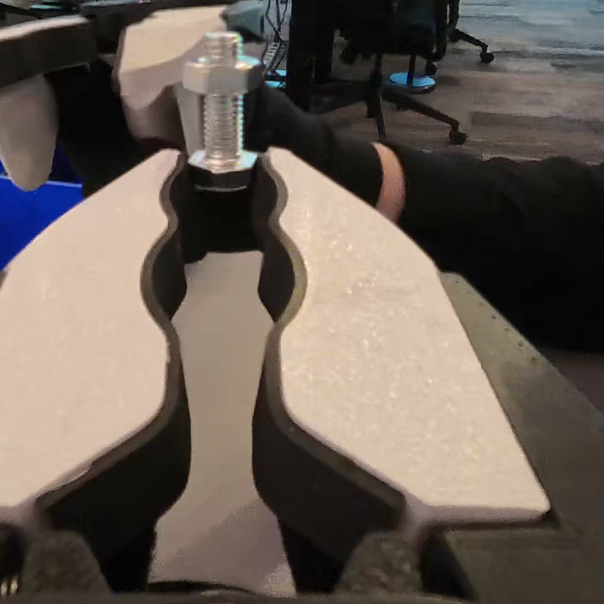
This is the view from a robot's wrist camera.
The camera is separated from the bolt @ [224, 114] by 114 millimetres.
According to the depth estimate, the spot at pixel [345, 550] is 77 millimetres from the camera.
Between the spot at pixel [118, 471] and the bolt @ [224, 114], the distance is 71 millimetres.
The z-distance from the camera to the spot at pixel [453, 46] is 3555 millimetres.
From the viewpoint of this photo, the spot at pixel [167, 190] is 108 millimetres away.
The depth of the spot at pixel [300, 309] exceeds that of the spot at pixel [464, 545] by 22 millimetres.
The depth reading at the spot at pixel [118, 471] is 68 millimetres.
